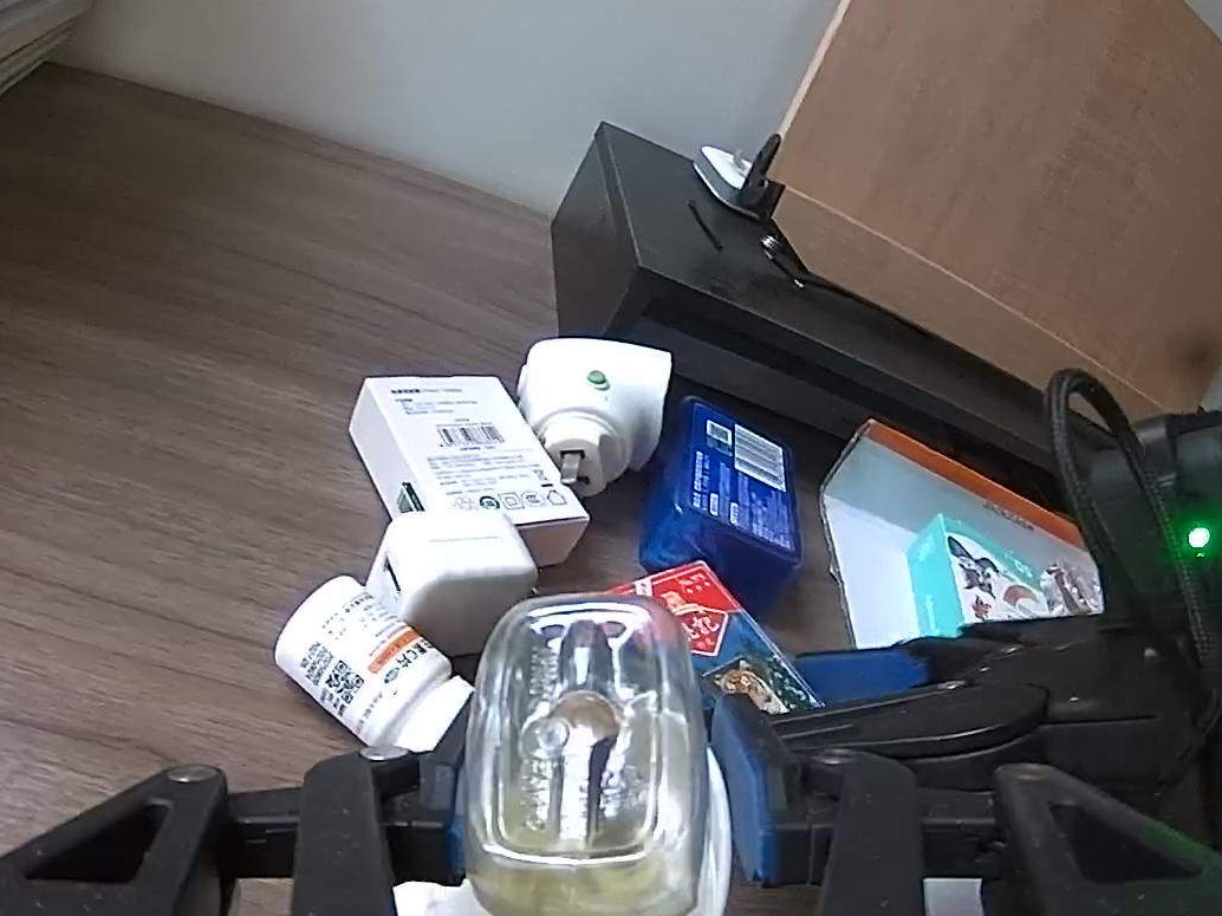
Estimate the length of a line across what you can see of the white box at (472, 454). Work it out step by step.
Physical size ≈ 8.5 cm
Edge pixels: (355, 410), (574, 493)
Apparent size = sqrt((574 - 355)^2 + (493 - 410)^2) = 234 px
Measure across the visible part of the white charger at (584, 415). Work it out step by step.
Physical size ≈ 5.7 cm
Edge pixels: (519, 404), (661, 429)
Apparent size = sqrt((661 - 519)^2 + (429 - 404)^2) = 144 px
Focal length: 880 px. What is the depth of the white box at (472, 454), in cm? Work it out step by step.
Distance = focal length * physical size / apparent size = 880 * 8.5 / 234 = 32.0 cm
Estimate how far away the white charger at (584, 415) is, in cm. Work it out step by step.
Distance = focal length * physical size / apparent size = 880 * 5.7 / 144 = 34.8 cm
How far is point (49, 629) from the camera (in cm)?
20.8
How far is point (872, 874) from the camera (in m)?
0.075
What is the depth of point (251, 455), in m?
0.291
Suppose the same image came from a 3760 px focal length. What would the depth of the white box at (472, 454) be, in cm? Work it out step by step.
Distance = focal length * physical size / apparent size = 3760 * 8.5 / 234 = 136.6 cm
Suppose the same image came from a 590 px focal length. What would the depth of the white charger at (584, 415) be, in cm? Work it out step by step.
Distance = focal length * physical size / apparent size = 590 * 5.7 / 144 = 23.4 cm
